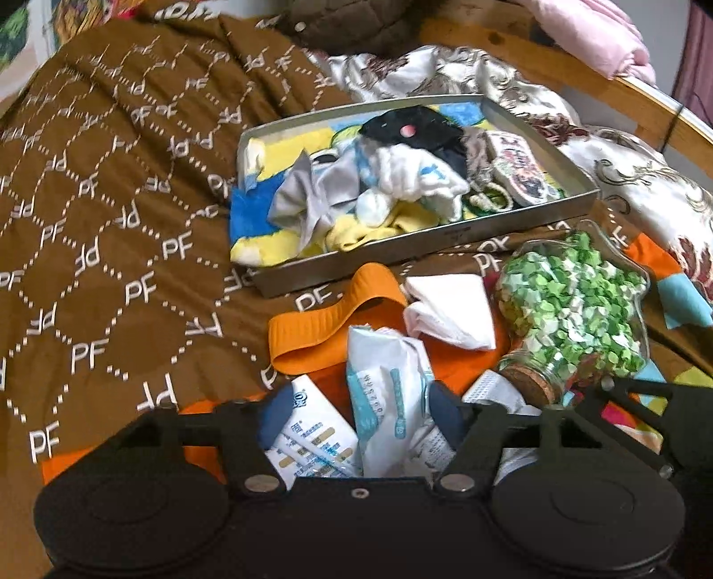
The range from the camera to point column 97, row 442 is 16 cm.
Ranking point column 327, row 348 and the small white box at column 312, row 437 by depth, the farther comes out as point column 327, row 348.
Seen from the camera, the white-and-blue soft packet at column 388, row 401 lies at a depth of 16 cm.
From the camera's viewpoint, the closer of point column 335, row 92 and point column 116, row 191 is point column 116, row 191.
